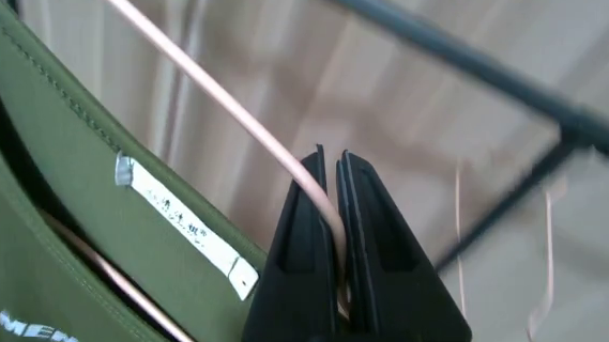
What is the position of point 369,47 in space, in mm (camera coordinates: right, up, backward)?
(100, 188, -535)

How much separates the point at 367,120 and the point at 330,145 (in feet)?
0.294

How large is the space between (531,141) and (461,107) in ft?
0.413

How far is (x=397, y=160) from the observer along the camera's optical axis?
631 mm

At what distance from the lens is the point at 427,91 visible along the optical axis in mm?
543

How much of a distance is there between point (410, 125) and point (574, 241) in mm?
371

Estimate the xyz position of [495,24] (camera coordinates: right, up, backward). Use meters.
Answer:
(0.257, 0.198, -0.468)

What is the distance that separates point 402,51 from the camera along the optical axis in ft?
1.719

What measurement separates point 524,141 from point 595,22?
0.588 ft

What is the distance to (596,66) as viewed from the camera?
1.516 feet

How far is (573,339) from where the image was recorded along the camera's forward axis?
73.9 centimetres

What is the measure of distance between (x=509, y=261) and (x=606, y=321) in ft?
0.785

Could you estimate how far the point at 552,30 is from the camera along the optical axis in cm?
45.4

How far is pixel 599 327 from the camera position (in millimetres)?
700

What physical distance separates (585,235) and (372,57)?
494 millimetres

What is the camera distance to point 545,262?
0.656 m

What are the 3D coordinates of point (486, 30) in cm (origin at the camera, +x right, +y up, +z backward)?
(24.9, 19.2, -47.5)

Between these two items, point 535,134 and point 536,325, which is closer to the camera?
point 535,134

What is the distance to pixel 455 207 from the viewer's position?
649mm

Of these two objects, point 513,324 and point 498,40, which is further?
point 513,324

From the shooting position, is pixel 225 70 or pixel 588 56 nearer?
pixel 588 56
